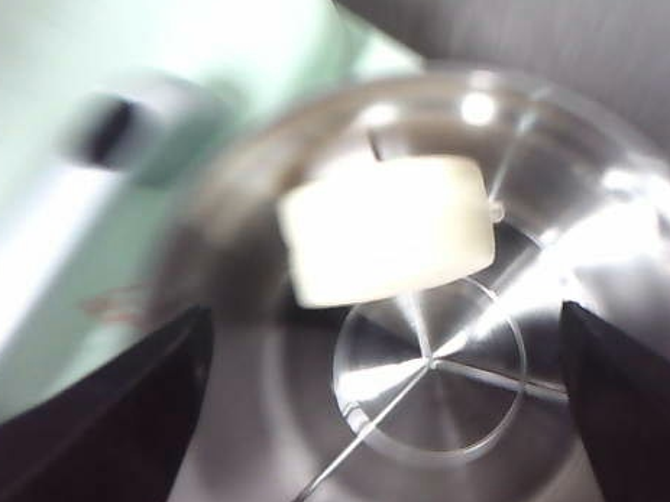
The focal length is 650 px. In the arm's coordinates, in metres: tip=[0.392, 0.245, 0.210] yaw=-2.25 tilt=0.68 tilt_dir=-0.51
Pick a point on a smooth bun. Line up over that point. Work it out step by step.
Smooth bun: at (388, 229)
Where the gripper would land: (422, 344)
Gap right in the picture ≈ -0.006 m
Gap up in the picture ≈ 0.026 m
Picture right, in the arm's axes = (cos(yaw), sin(yaw)) = (cos(-2.25), sin(-2.25)) = (-0.628, -0.778)
Picture up, in the arm's axes = (-sin(yaw), cos(yaw)) = (0.778, -0.628)
Move = gap right × picture right + gap up × picture up = -0.006 × (-0.628, -0.778) + 0.026 × (0.778, -0.628) = (0.024, -0.012) m
Target = tip + move = (0.392, 0.245) + (0.024, -0.012) = (0.416, 0.233) m
Length of the move = √(0.024² + (-0.012)²) = 0.027 m
Lined up already (within 0.02 m)? 0.027 ≥ 0.02, so no
